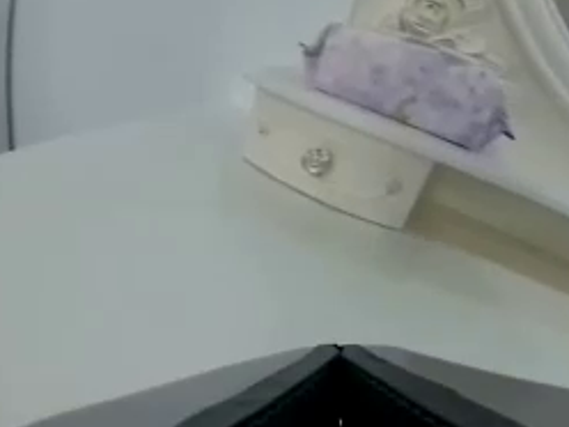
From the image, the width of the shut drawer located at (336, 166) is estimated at 70 mm.
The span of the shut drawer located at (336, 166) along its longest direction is 161 mm.
